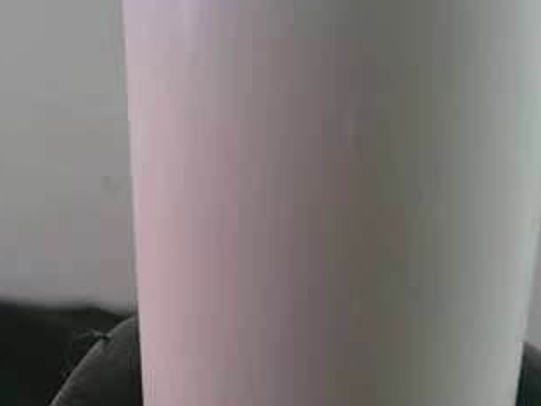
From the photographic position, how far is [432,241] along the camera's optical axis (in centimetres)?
5.5

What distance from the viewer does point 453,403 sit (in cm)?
5.7

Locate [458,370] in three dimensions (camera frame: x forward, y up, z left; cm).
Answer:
(5.7, -1.4, -1.5)

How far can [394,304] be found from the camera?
2.15 inches

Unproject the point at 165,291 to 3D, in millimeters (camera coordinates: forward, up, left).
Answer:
(59, -8, 9)

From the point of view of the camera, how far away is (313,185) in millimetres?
54

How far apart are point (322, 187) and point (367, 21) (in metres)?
0.012

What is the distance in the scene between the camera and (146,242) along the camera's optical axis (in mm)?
61

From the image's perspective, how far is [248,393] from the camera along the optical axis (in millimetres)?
56

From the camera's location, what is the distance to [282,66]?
0.178ft

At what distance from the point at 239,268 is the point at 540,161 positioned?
27 mm

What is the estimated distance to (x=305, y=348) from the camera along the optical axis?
5.5cm

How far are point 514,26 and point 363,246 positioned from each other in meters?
0.020

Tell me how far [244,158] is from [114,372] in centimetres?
2.8

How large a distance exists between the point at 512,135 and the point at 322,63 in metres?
0.017

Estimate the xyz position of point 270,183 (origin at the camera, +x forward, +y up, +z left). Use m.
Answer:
(0.055, 0.001, 0.000)

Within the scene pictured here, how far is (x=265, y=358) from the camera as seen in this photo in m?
0.055

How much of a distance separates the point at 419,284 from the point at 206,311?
1.7cm
